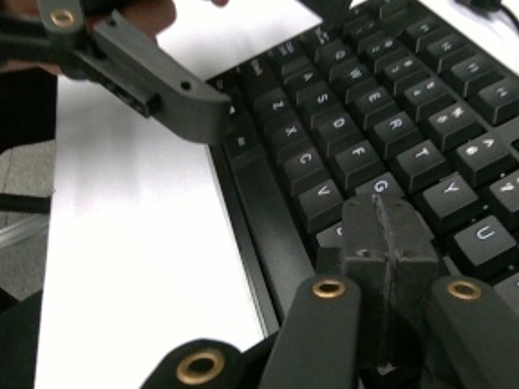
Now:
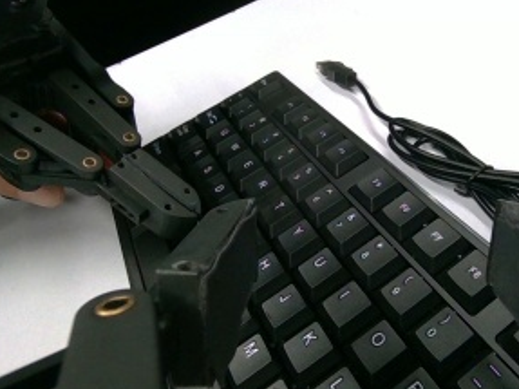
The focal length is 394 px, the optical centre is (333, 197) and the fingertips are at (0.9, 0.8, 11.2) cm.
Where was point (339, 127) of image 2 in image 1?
[491, 61]
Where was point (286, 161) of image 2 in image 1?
[425, 98]
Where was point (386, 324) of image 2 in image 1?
out of view
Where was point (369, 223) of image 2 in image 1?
out of view
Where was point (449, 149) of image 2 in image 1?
out of view
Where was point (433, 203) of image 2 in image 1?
out of view
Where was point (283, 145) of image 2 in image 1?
[418, 77]
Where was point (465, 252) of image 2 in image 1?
out of view
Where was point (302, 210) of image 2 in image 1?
[453, 163]
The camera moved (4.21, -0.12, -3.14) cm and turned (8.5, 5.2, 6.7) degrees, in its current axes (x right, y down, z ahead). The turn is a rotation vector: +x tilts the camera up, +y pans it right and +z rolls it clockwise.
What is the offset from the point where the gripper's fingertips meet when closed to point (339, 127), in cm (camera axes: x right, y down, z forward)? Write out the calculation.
Match in image 1: (491, 61)
Lens distortion: small
With the camera's turn undone = (491, 61) rotated by (-8.5, -5.2, -6.7) degrees = (433, 112)
Disparity in x = 433 - 339 = 94 px
Pixels from centre = 433 - 333 = 100 px
Depth = (focal length · move right - pixels from centre · move ahead) / disparity = (394 · 4.21 - 100 · (-3.14)) / 94 = (1658.74 - (-314)) / 94 = 1972.74 / 94 = 21.0 cm
Right of the camera = (x - centre x) · depth / focal length = (339 - 333) · 21.0 / 394 = 0.3 cm
Down from the camera = (y - centre y) · depth / focal length = (127 - 197) · 21.0 / 394 = -3.7 cm
Offset = (right, down, depth) - fingertips = (0.3, -3.7, 21.0) - (0.9, 0.8, 11.2) = (-0.6, -4.5, 9.8) cm
If I closed now, would that point be between the fingertips? no
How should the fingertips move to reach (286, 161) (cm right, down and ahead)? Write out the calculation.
Match in image 1: (425, 98)
Lens distortion: small
With the camera's turn undone = (425, 98) rotated by (-8.5, -5.2, -6.7) degrees = (378, 152)
Disparity in x = 378 - 286 = 92 px
Pixels from centre = 378 - 333 = 45 px
Depth = (focal length · move right - pixels from centre · move ahead) / disparity = (394 · 4.21 - 45 · (-3.14)) / 92 = (1658.74 - (-141.3)) / 92 = 1800.04 / 92 = 19.6 cm
Right of the camera = (x - centre x) · depth / focal length = (286 - 333) · 19.6 / 394 = -2.3 cm
Down from the camera = (y - centre y) · depth / focal length = (161 - 197) · 19.6 / 394 = -1.8 cm
Offset = (right, down, depth) - fingertips = (-2.3, -1.8, 19.6) - (0.9, 0.8, 11.2) = (-3.2, -2.6, 8.4) cm
If I closed now, would that point be between the fingertips? no
